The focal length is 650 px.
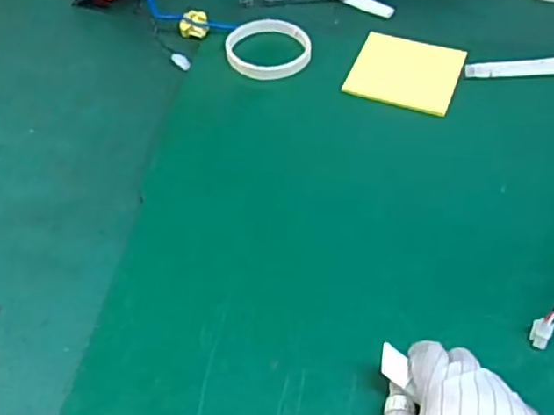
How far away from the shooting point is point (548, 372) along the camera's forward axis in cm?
46.3

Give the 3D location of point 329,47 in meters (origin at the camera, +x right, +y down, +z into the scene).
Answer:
(0.058, -0.174, 0.710)

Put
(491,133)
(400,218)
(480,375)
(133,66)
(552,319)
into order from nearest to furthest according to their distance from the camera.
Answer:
1. (480,375)
2. (552,319)
3. (400,218)
4. (491,133)
5. (133,66)

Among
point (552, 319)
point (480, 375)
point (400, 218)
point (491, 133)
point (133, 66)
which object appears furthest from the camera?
point (133, 66)

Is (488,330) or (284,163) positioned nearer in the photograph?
(488,330)

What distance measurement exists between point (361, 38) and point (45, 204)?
375mm

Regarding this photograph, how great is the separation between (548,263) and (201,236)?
0.939 ft

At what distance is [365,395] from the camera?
46.2cm

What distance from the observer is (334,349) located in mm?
486

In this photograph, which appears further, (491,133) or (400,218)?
(491,133)

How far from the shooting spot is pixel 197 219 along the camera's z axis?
56.3 centimetres

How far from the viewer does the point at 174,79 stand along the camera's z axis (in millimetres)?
685

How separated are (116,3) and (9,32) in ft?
0.42

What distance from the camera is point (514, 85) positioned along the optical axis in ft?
2.19

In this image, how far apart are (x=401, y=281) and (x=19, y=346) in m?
0.30

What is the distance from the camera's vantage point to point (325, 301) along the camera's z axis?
511 mm

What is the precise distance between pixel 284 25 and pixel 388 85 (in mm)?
145

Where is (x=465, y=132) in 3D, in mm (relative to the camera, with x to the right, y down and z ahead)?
(184, -73, 627)

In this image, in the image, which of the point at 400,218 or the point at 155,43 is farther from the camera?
the point at 155,43

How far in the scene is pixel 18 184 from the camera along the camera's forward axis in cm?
60.9

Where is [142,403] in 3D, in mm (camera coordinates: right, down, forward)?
(-94, 137, 465)

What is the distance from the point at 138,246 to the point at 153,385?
0.12 meters

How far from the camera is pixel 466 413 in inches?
15.53
